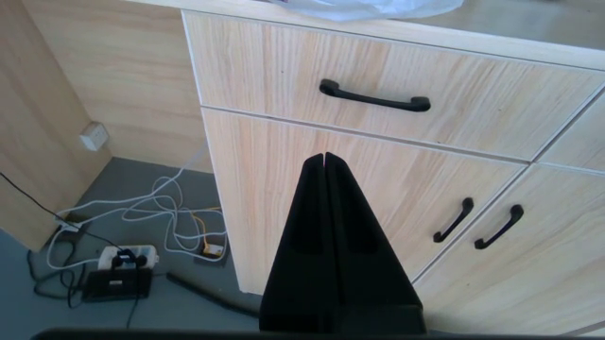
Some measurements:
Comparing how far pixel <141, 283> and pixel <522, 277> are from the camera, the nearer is pixel <522, 277>.
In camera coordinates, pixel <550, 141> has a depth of 36 centimetres.
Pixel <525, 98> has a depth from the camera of 32 centimetres.
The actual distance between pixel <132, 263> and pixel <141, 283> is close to 7 centimetres.
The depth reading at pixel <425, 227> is 53 centimetres.
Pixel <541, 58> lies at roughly 29 centimetres from the camera.
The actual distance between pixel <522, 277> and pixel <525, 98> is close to 45 centimetres.
